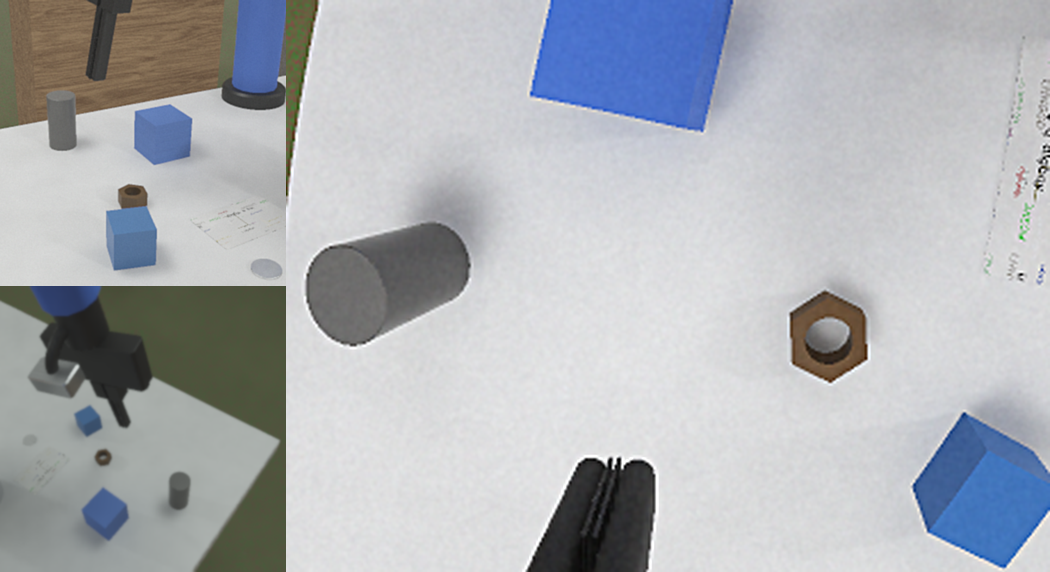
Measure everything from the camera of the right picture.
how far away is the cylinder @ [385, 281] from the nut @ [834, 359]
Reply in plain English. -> Straight line: 15 cm.
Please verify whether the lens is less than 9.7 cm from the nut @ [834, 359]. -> Nope
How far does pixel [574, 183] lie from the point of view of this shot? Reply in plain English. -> The depth is 25 cm.
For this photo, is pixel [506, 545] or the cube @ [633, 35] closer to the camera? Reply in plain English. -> The cube @ [633, 35] is in front.
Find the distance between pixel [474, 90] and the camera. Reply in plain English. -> It's about 25 cm away.
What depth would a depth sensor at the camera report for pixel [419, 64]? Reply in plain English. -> Around 25 cm.
